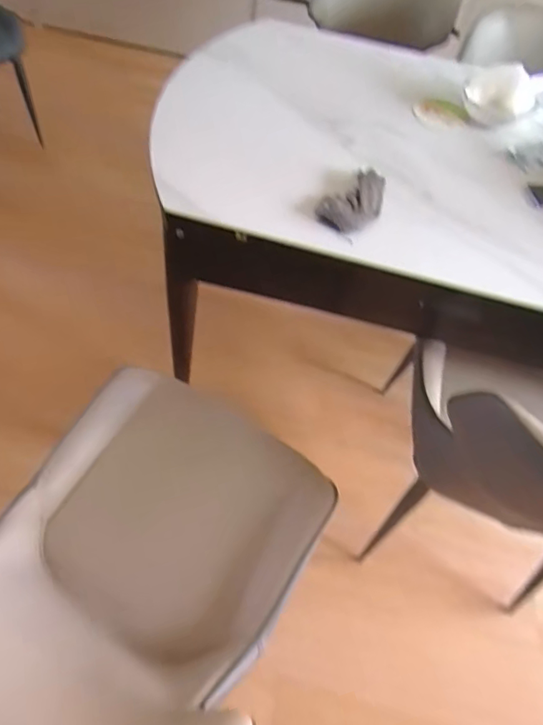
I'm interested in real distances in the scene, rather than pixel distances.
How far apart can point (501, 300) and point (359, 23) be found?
50.22 inches

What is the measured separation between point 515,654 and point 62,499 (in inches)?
41.65

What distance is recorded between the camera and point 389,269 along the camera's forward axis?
846 millimetres

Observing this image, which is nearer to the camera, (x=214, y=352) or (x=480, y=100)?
(x=480, y=100)

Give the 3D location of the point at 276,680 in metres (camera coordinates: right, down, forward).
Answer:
(0.006, 0.671, 1.146)

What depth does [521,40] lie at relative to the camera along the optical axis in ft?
4.457

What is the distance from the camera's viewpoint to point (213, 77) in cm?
115.3

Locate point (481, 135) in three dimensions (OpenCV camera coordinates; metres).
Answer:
(0.454, -0.495, 1.058)

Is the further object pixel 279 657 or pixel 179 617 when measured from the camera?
pixel 279 657

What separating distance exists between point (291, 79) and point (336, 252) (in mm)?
637

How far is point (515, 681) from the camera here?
119.8cm

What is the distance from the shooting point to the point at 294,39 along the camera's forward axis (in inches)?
47.51

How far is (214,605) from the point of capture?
2.780 feet

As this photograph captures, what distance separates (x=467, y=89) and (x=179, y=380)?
0.886 metres

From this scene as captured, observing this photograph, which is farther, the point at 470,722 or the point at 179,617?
the point at 470,722

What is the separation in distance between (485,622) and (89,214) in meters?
1.854

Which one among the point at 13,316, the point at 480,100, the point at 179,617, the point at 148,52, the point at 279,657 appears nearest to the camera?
the point at 179,617

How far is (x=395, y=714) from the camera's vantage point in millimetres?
1140

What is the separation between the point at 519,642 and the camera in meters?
1.243

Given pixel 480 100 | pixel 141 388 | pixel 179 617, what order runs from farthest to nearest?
1. pixel 480 100
2. pixel 141 388
3. pixel 179 617

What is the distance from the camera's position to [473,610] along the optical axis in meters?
1.280

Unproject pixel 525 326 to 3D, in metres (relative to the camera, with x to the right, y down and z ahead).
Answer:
(0.436, -0.067, 0.886)
